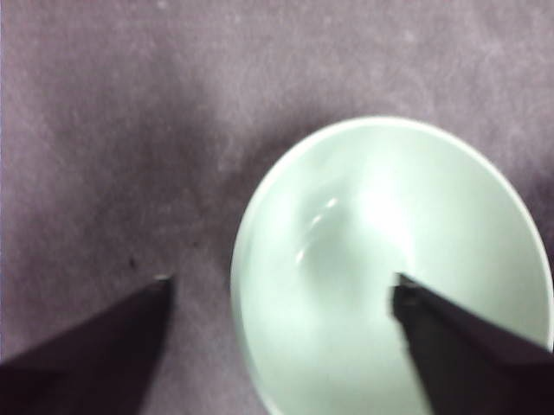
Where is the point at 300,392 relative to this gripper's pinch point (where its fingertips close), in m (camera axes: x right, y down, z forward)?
(0.007, 0.047, 0.024)

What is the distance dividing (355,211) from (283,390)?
0.326ft

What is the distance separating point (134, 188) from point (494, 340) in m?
0.161

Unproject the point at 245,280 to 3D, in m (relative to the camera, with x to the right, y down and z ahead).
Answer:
(-0.014, 0.027, 0.144)

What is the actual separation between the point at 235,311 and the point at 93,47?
15.6 cm

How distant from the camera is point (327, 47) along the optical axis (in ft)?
0.788

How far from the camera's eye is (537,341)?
0.166 metres

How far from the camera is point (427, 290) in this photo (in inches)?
4.60

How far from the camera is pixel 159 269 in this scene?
0.185m

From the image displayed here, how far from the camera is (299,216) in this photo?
0.636ft

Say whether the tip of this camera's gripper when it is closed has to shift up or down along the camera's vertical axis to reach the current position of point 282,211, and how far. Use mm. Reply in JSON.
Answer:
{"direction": "up", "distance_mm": 25}

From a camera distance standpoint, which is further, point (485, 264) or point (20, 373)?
point (485, 264)

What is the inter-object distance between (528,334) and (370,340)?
6.9 cm

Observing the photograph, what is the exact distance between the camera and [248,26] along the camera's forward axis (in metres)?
0.229

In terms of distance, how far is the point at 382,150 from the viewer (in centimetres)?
18.5

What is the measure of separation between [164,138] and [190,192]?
30mm

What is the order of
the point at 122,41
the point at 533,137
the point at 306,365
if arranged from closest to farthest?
the point at 306,365 → the point at 122,41 → the point at 533,137

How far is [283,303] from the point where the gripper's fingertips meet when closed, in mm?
61

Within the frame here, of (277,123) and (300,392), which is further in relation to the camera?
(277,123)

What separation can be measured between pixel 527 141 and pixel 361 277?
0.527 ft

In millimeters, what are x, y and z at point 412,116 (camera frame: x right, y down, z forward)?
(80, -57, 246)

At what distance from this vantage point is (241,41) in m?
0.225

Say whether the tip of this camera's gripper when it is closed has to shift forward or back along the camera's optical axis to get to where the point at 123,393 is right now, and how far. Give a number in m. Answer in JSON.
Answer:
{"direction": "back", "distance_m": 0.034}

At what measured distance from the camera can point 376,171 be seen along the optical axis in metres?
0.196

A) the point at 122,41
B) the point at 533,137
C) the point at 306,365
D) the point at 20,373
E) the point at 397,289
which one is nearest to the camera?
the point at 20,373

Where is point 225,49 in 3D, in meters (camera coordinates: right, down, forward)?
(-0.032, -0.089, 0.221)
